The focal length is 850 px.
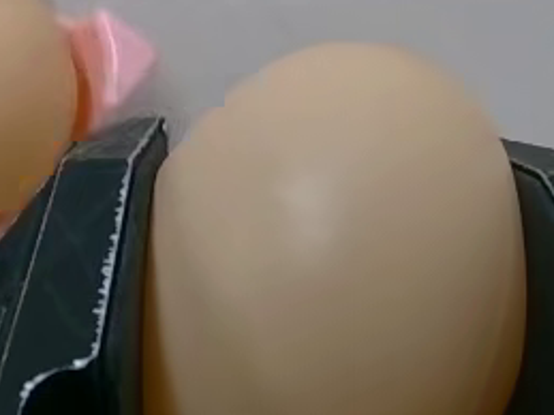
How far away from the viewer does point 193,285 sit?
0.07m

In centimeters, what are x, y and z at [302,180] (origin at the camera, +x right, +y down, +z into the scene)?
(0.2, -0.2, 7.2)

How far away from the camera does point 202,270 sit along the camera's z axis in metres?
0.07

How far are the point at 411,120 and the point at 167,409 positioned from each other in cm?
3.3

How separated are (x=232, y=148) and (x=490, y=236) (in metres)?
0.02

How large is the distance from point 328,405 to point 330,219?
0.01 metres

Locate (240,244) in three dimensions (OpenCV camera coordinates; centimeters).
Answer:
(-0.3, 0.3, 7.1)

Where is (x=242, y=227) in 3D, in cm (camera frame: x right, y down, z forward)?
(-0.3, 0.2, 7.2)

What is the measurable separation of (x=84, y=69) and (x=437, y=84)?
6.0 cm

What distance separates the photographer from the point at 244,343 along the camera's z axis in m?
0.07

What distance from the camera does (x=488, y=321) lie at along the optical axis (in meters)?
0.07

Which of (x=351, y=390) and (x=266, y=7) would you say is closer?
(x=351, y=390)

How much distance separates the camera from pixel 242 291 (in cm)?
7.0

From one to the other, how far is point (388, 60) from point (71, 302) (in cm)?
3.9

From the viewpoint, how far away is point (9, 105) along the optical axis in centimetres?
10.5

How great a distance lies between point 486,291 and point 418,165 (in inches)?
0.48

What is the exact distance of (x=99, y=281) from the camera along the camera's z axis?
0.06m

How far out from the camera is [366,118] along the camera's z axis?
7.6 cm

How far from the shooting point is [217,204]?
74 mm
